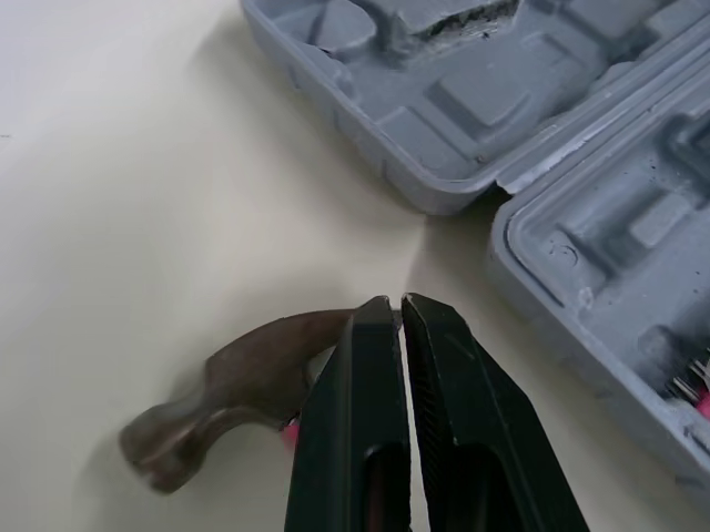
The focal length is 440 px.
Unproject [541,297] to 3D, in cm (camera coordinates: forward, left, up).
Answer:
(11.9, -5.0, -0.8)

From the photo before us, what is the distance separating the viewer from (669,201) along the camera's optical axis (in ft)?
0.478

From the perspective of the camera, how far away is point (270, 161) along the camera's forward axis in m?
0.168

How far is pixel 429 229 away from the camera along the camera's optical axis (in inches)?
6.02

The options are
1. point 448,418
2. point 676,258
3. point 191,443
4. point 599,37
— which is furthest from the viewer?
point 599,37

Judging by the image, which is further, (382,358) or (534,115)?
(534,115)

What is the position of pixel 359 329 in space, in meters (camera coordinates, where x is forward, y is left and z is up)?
(0.078, 0.000, -0.011)

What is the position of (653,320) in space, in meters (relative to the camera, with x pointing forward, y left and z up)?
(0.128, -0.087, -0.016)

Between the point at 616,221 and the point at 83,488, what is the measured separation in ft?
0.586

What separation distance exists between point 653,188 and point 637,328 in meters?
0.053

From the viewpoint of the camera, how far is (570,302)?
0.388ft

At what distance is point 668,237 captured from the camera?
5.51 inches

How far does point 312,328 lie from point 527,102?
0.123 m

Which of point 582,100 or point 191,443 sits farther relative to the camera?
point 582,100

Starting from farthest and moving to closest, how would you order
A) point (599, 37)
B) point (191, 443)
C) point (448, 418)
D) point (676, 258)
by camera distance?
1. point (599, 37)
2. point (676, 258)
3. point (191, 443)
4. point (448, 418)

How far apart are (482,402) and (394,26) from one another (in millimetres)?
168

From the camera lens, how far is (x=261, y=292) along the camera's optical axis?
0.469 feet

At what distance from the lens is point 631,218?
14.3cm

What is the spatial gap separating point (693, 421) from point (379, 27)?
0.177 metres

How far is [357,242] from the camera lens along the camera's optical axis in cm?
15.2

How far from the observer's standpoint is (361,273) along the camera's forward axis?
5.80 inches

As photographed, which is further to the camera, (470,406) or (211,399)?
(211,399)
